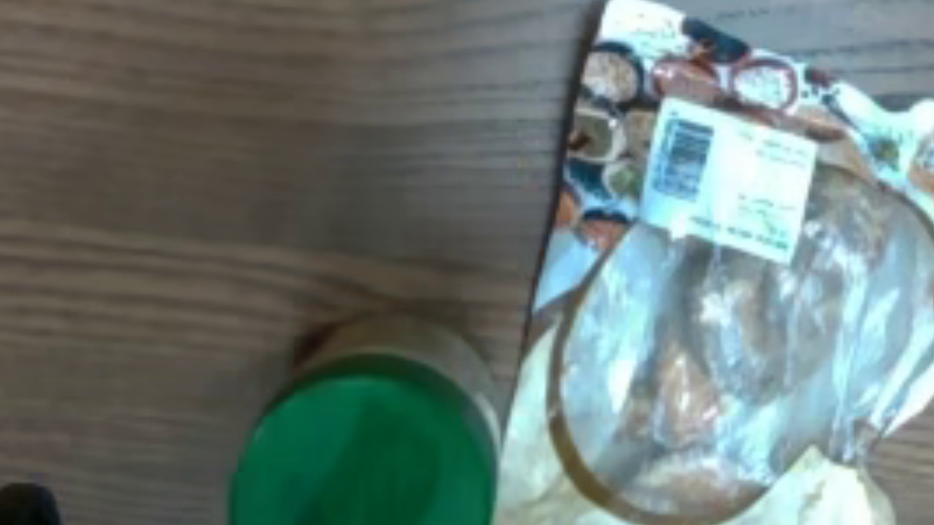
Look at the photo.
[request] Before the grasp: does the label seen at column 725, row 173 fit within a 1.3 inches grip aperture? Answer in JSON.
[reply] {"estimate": false}
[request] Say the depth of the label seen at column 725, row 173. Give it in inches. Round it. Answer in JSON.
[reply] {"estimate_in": 13}
